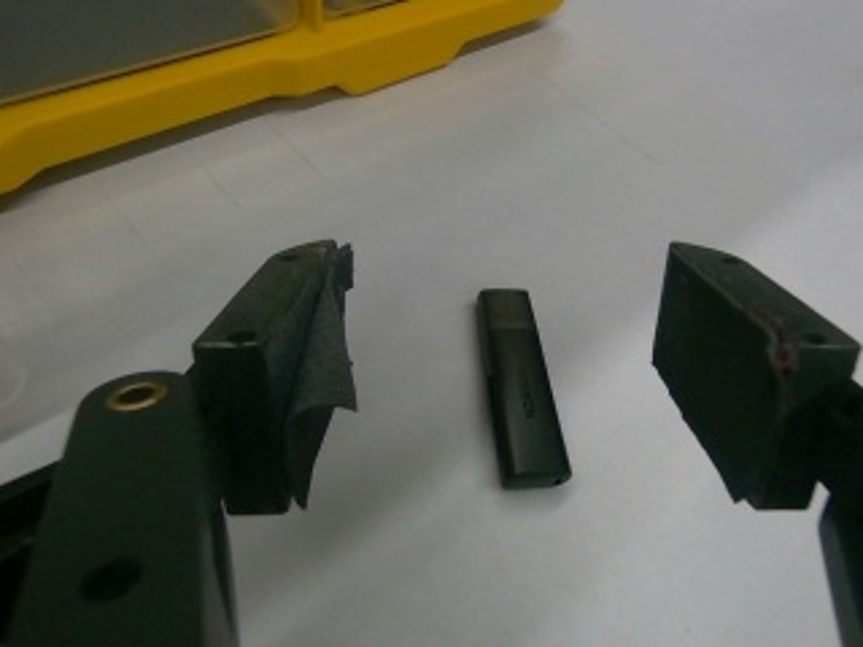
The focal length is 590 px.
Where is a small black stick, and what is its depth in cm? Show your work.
Pixel: (521, 392)
Edges: (486, 393), (549, 383)
Size in the image = sqrt((549 - 486)^2 + (393 - 383)^2) = 64 px
Actual size: about 1.8 cm
Depth = focal length * actual size / size in the image = 590 * 1.8 / 64 = 16.6 cm
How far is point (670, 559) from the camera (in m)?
0.151
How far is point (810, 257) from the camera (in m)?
0.230
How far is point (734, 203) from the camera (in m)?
0.240
